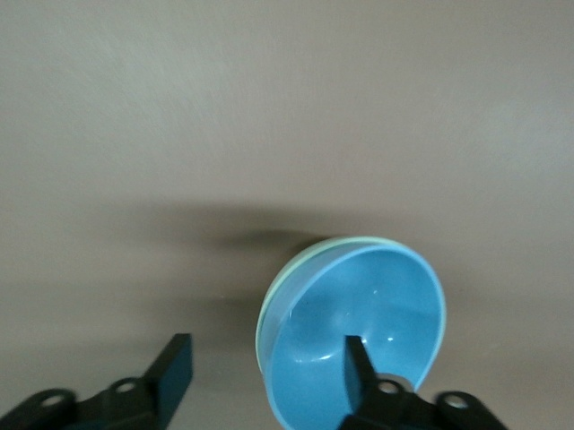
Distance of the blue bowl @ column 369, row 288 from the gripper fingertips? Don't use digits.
Thirteen centimetres.
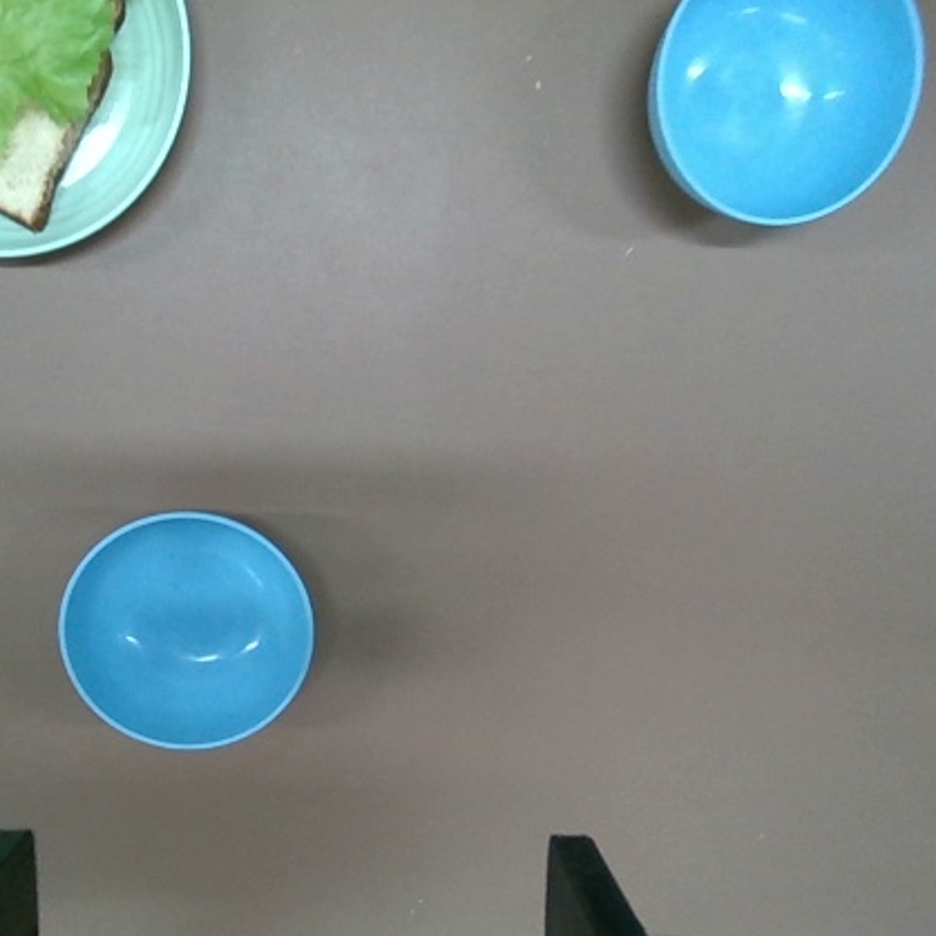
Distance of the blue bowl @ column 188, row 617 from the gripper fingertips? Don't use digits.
Thirty-five centimetres.
